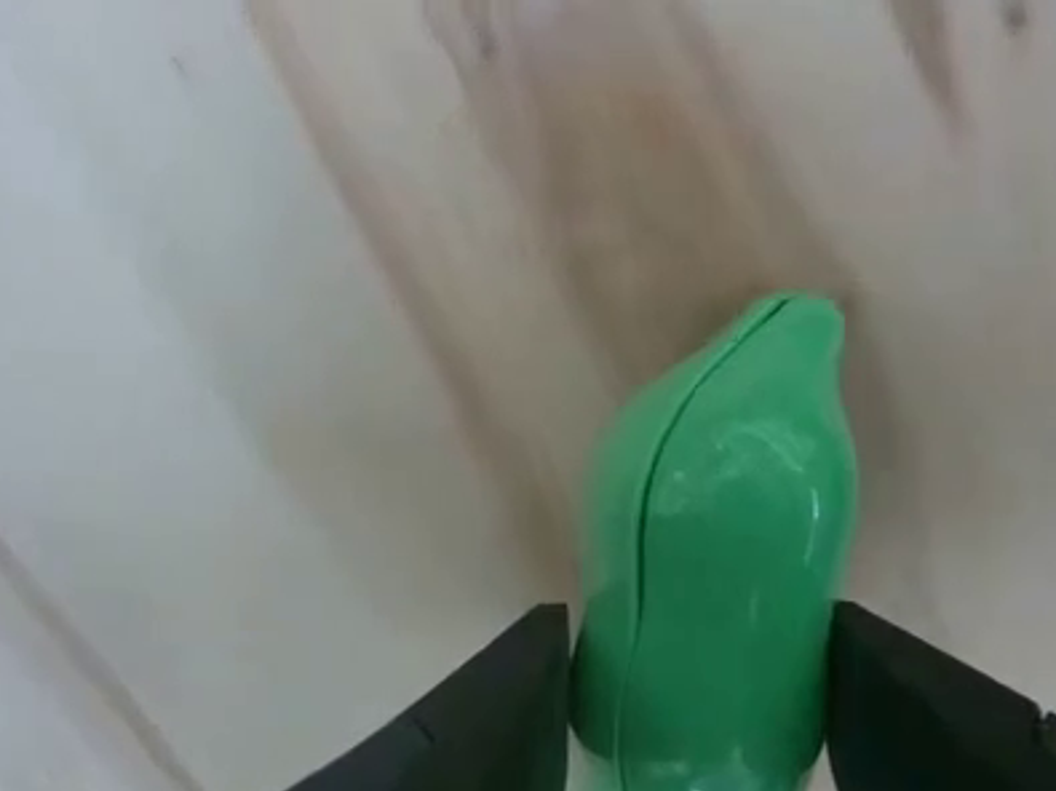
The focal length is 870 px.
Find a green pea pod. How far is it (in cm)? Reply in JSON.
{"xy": [720, 506], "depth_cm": 8.8}
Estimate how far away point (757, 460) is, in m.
0.088
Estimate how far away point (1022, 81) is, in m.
0.101
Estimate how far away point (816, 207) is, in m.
0.104
